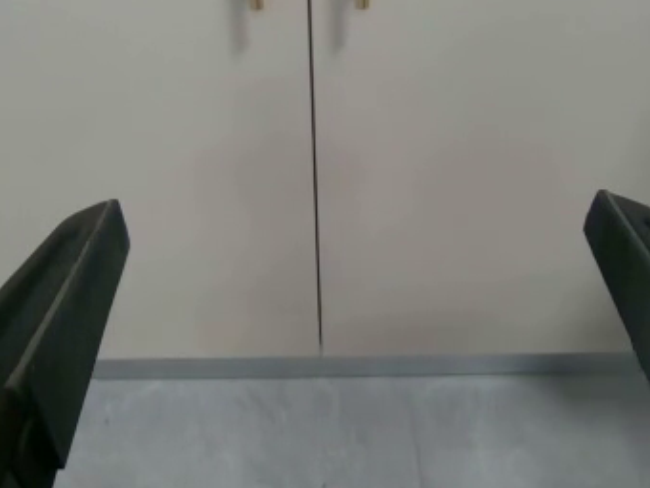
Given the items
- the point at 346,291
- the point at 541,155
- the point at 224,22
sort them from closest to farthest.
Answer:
1. the point at 224,22
2. the point at 541,155
3. the point at 346,291

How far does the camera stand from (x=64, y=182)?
61.0cm

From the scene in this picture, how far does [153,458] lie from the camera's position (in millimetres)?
803

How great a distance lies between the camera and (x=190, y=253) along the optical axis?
0.68 meters

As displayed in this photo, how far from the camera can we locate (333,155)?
598 millimetres

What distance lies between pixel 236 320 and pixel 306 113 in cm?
29.3

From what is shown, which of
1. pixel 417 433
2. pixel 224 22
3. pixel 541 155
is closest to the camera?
pixel 224 22

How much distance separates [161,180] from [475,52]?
0.32 m

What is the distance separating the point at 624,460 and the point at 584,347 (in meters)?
0.16

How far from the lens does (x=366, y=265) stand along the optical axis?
692mm

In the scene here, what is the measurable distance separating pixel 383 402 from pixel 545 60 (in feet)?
1.69

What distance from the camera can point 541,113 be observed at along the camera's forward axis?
572mm

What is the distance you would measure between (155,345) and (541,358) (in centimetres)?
52.9

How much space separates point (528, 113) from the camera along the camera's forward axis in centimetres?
57.2

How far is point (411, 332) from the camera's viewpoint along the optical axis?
2.517ft

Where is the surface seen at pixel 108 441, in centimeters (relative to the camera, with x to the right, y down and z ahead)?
(-29.4, 26.6, 82.1)

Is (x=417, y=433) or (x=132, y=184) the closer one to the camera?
(x=132, y=184)

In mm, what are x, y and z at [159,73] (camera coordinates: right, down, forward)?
(-146, -149, 539)

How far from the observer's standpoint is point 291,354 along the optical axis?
0.79m

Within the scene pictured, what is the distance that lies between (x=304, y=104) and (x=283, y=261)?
0.19 meters

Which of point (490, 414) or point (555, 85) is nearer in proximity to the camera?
point (555, 85)

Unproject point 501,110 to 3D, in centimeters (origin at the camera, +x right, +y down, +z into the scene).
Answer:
(16.1, -12.2, 56.9)

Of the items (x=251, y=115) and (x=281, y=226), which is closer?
(x=251, y=115)
